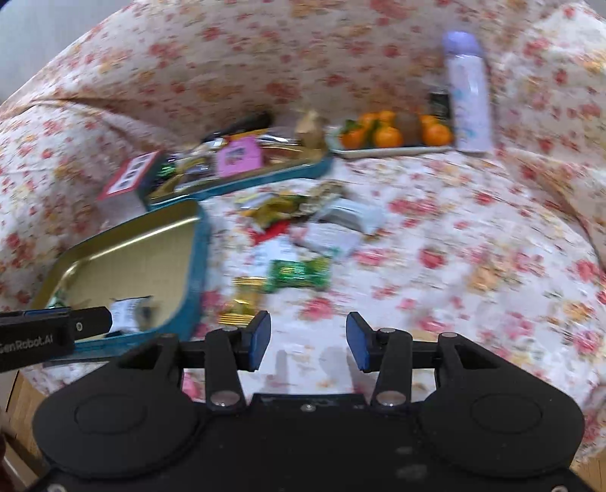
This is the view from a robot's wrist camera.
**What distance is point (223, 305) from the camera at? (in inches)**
Roughly 9.9 inches.

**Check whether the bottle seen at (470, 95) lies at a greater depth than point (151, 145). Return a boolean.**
false

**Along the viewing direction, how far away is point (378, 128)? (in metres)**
Roughly 0.396 metres.

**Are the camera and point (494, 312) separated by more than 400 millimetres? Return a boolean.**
false

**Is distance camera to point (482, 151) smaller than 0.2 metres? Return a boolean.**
false

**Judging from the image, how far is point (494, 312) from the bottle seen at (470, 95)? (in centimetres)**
Approximately 31.7 centimetres.

